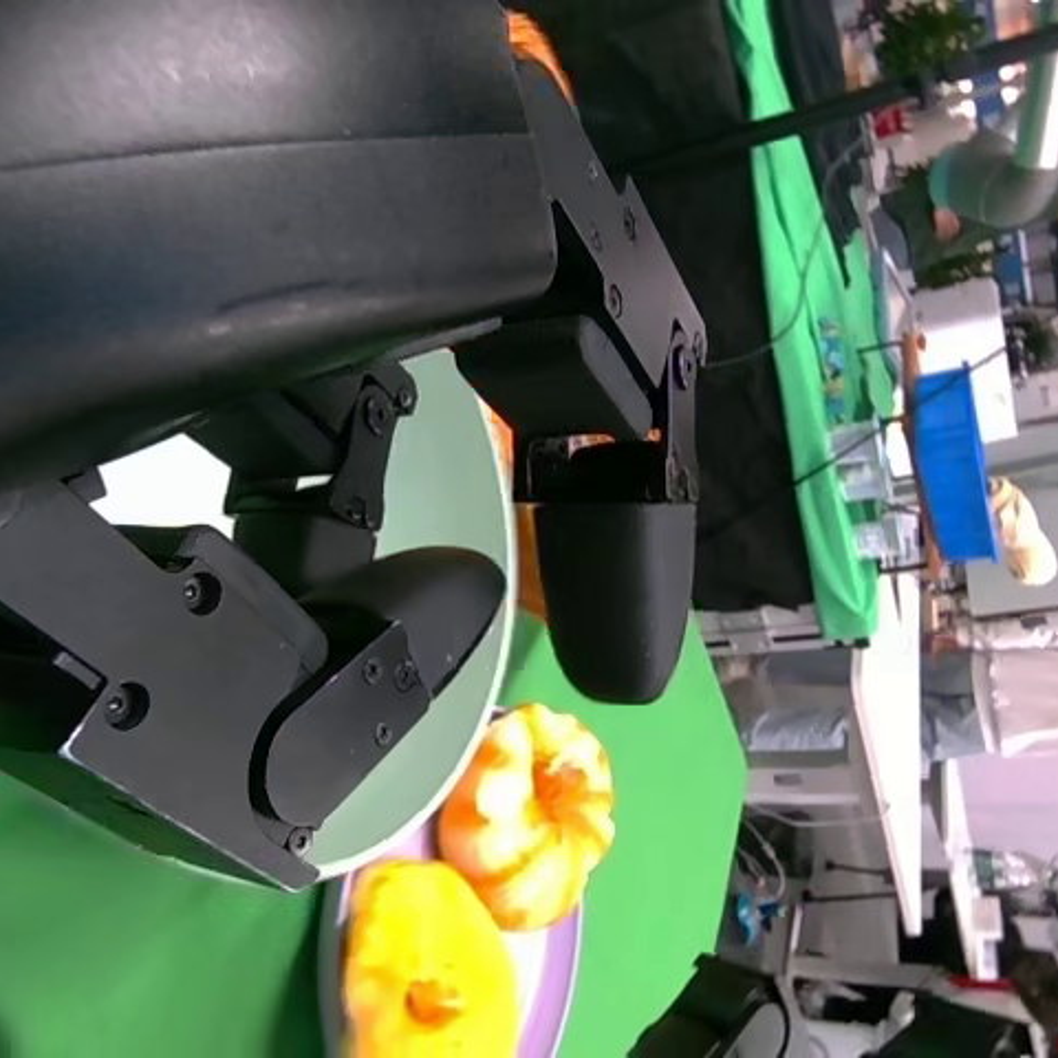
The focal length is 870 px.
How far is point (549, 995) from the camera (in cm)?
46.3
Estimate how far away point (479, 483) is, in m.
0.370
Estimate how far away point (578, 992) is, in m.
0.516
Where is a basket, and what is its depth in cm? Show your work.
Position in the image: (946, 417)
Endpoints: (935, 372), (969, 561)
Size in pixels = √((969 - 935)² + (561 - 372)²) = 192 px
Actual size ≈ 27.2 cm
Distance from the camera = focal length × actual size / size in pixels = 870 × 27.2 / 192 = 123.2 cm
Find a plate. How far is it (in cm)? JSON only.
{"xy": [446, 490], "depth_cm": 37.5}
